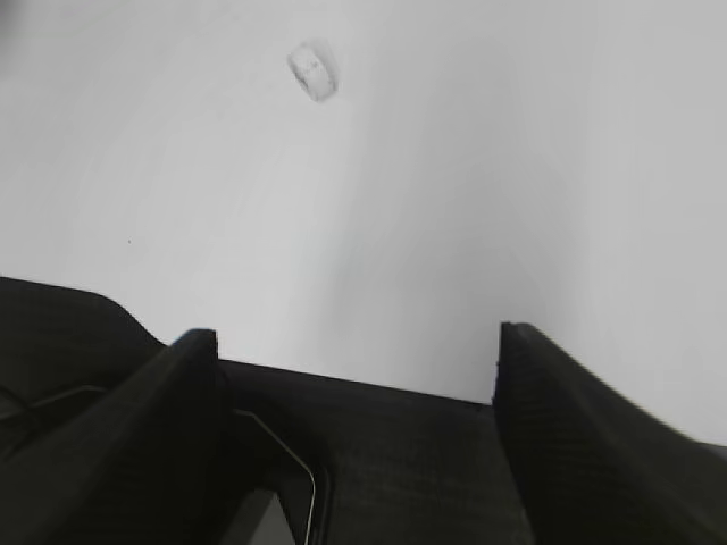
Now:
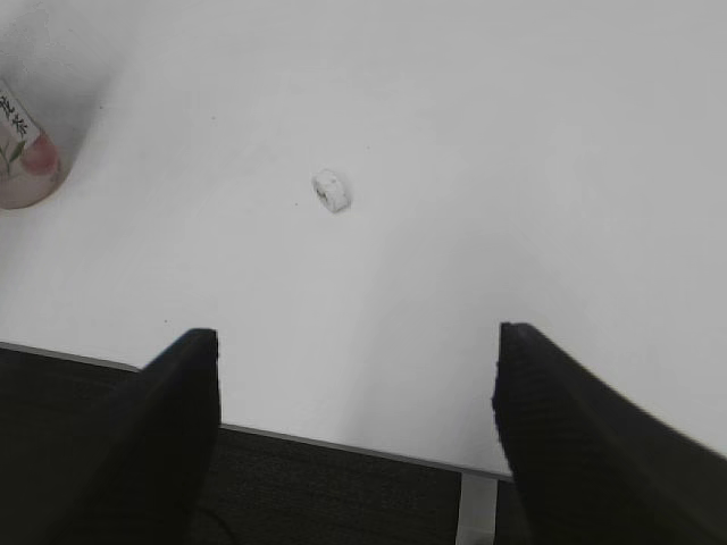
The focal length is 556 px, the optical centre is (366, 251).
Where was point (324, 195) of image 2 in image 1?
[304, 82]
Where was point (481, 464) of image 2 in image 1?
[468, 396]
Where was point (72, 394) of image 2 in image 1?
hidden
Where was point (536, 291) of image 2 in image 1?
[549, 206]
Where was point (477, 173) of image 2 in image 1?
[496, 45]
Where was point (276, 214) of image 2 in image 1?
[246, 99]
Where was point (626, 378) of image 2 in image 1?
[632, 309]
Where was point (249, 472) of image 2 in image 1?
hidden
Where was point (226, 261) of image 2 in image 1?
[191, 161]
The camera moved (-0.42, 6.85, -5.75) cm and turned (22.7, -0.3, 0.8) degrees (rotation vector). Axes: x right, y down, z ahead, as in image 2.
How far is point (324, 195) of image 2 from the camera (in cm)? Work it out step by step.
In image 1: (304, 82)
Lens distortion: small
Corrected for the turn = (304, 82) rotated by (-22.7, 0.3, -0.8) degrees = (309, 308)
Shift in y = 308 - 195 = 113 px
Pixels from centre = 308 - 251 = 57 px
Depth = (focal length · move down - pixels from centre · move ahead) / shift = (556 · 6.85 - 57 · (-5.75)) / 113 = (3808.6 - (-327.75)) / 113 = 4136.35 / 113 = 36.6 cm
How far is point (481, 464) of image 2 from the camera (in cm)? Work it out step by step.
In image 1: (468, 396)
Lens distortion: small
Corrected for the turn = (468, 396) rotated by (-22.7, 0.3, -0.8) degrees = (498, 673)
Shift in y = 673 - 464 = 209 px
Pixels from centre = 673 - 251 = 422 px
Depth = (focal length · move down - pixels from centre · move ahead) / shift = (556 · 6.85 - 422 · (-5.75)) / 209 = (3808.6 - (-2426.5)) / 209 = 6235.1 / 209 = 29.8 cm
